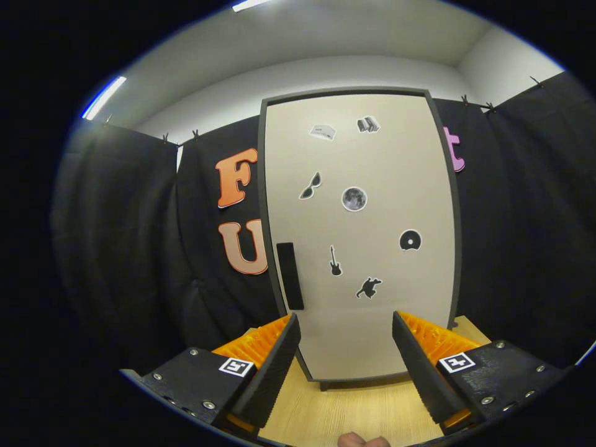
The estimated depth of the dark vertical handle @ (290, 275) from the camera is 34.4 cm.
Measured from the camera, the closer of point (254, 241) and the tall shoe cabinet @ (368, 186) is the tall shoe cabinet @ (368, 186).
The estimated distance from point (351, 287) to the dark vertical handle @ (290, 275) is 11.0 cm.
